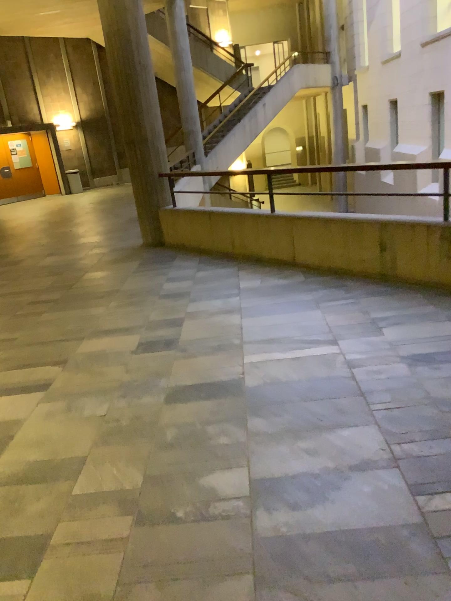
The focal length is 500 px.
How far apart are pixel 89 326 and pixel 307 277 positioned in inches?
78.9

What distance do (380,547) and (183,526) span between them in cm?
70

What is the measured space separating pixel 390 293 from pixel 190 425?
213cm

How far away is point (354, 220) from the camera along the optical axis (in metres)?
4.33

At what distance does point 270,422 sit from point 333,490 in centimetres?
55

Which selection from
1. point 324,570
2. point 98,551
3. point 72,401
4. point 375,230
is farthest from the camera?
point 375,230

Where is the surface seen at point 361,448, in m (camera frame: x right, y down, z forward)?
(0.59, 0.66, 2.14)

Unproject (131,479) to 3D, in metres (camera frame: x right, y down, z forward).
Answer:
(-0.40, 0.80, 2.14)

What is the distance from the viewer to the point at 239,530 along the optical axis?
5.84 ft

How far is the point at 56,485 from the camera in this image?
7.12 ft

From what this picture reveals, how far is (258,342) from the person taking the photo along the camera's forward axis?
10.8ft

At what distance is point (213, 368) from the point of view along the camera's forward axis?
3029mm

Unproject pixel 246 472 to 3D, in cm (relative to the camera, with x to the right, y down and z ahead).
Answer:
(9, 75, 209)

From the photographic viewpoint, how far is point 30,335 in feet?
13.1

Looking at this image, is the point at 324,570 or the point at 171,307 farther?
the point at 171,307

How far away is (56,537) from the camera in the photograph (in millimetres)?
1868

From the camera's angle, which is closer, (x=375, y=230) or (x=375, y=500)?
(x=375, y=500)

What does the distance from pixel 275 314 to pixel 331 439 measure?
5.21 ft

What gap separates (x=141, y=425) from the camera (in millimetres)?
2541

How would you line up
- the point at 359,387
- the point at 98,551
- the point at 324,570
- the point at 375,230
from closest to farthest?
the point at 324,570 → the point at 98,551 → the point at 359,387 → the point at 375,230

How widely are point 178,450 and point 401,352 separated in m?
1.44

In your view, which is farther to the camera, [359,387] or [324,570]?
[359,387]

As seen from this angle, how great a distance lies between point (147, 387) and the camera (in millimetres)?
2914
